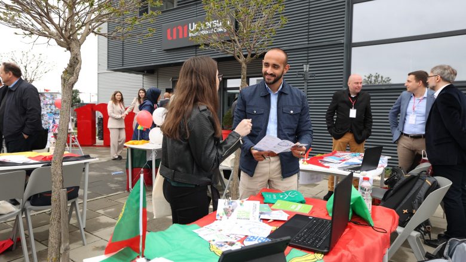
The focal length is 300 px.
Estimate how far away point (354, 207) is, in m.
1.781
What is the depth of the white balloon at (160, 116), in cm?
519.1
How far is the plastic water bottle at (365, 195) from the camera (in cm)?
194.8
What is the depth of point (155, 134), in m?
5.215
